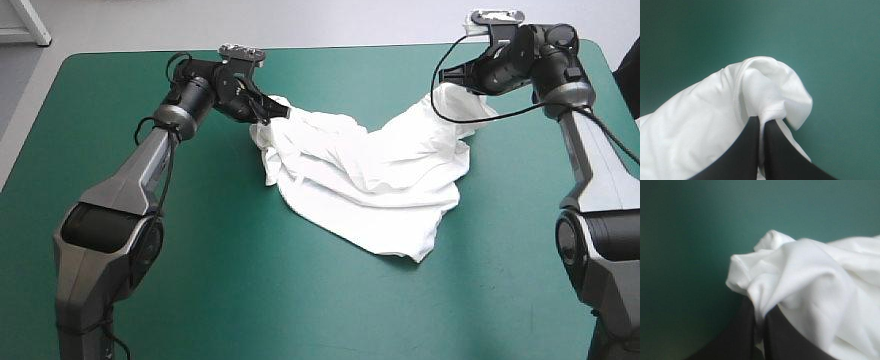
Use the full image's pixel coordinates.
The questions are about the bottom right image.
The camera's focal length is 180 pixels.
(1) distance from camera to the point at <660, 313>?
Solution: Approx. 18.6 centimetres
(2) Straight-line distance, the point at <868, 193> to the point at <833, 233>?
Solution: Approx. 6.4 centimetres
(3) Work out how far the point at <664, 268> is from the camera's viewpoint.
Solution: Approx. 19.4 centimetres
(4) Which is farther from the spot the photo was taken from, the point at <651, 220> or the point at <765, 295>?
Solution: The point at <651, 220>
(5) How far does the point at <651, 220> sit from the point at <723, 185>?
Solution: Approx. 8.8 centimetres
